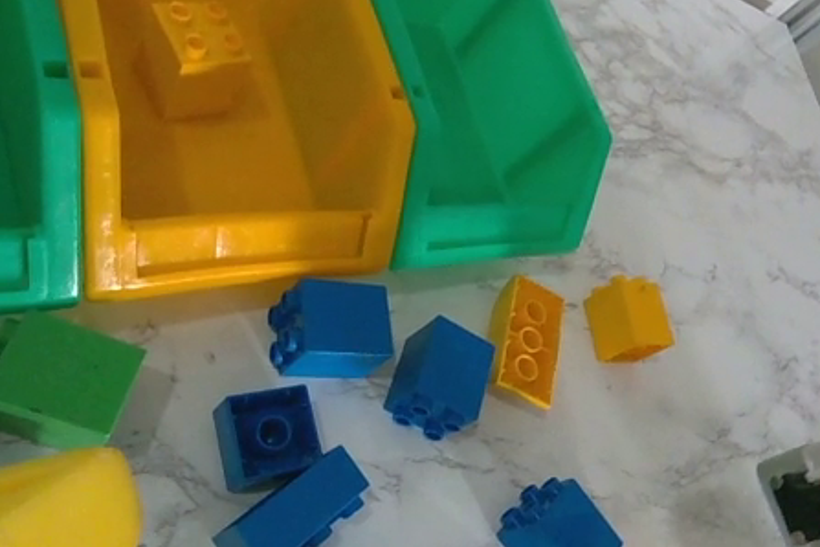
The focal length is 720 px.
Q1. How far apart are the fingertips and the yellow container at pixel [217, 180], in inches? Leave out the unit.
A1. 10.3

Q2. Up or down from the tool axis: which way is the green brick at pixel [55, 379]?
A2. down

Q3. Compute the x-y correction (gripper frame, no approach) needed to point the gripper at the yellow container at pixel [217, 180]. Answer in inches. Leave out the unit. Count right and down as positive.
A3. [-4.9, 2.0]

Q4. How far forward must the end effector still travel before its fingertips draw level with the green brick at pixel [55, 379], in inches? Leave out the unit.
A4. 4.2

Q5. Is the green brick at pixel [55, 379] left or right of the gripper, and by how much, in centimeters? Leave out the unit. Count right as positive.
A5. -14.0

